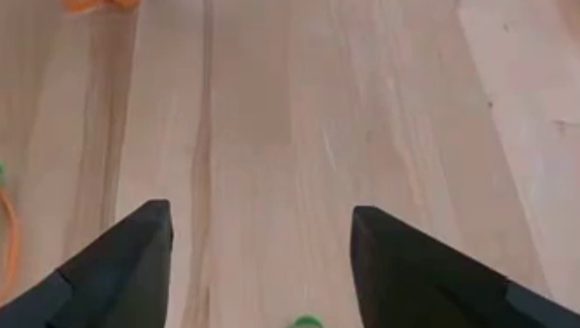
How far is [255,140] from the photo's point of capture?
316mm

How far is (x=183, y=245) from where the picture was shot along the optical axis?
0.271m

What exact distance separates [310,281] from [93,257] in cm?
21.5

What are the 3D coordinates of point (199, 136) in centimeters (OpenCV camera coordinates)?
(-5.0, -1.5, 30.5)

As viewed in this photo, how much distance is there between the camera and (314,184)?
1.031ft

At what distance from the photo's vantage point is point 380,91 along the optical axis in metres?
0.366

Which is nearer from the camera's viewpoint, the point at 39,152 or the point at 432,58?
the point at 39,152

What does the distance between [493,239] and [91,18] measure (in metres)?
0.265

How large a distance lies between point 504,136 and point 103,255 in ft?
1.125

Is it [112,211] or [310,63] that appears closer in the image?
[112,211]

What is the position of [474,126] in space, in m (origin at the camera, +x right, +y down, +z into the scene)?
(0.115, -0.025, 0.375)

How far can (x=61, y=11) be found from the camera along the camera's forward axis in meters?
0.319

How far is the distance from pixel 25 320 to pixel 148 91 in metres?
0.263

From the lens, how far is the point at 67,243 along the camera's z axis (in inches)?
9.95

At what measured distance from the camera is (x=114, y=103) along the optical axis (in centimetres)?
29.9

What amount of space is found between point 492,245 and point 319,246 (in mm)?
102

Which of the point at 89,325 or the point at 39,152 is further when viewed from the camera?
the point at 39,152

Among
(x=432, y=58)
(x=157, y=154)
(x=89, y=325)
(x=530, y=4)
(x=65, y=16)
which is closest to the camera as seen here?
(x=89, y=325)

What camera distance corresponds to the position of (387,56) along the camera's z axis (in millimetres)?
385

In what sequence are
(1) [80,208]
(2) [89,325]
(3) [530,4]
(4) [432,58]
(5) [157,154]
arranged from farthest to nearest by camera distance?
(3) [530,4], (4) [432,58], (5) [157,154], (1) [80,208], (2) [89,325]

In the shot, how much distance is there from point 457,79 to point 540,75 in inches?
2.82

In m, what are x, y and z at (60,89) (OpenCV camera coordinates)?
(-0.125, -0.040, 0.291)

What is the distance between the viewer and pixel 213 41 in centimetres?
34.4
